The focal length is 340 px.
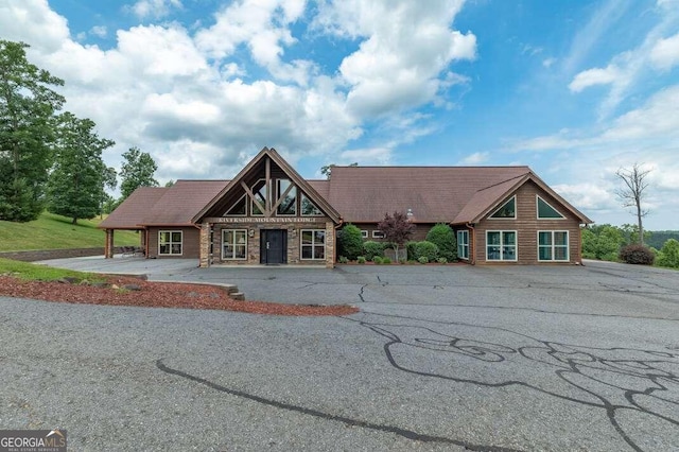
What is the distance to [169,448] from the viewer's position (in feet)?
8.20

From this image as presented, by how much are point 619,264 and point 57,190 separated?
55257mm

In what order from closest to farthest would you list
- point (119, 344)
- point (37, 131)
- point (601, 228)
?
1. point (119, 344)
2. point (37, 131)
3. point (601, 228)

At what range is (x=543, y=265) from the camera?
1962 centimetres

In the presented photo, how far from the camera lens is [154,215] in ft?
82.3

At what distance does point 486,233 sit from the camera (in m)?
20.4

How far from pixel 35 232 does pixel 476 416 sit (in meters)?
35.1

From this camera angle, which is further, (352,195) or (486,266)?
(352,195)

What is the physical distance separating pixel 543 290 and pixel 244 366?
1134 centimetres

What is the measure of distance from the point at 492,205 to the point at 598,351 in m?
15.8

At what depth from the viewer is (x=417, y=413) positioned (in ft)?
10.2

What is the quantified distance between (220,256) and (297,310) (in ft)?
44.6

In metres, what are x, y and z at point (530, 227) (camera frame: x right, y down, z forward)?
(11.53, 0.10, 20.31)

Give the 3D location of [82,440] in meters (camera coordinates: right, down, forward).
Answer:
(-1.94, 1.62, 2.54)

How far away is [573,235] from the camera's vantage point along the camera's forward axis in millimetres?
20141

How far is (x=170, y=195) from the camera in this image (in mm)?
27484

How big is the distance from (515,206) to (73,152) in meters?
49.0

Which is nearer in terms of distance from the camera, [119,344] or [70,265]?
[119,344]

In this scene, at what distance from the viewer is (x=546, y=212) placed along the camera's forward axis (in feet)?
66.7

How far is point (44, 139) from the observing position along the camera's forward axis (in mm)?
24906

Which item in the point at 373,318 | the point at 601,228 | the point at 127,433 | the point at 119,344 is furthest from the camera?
the point at 601,228

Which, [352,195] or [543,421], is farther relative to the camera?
[352,195]

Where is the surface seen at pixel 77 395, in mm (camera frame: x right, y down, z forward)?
(-2449, 1585, 3158)
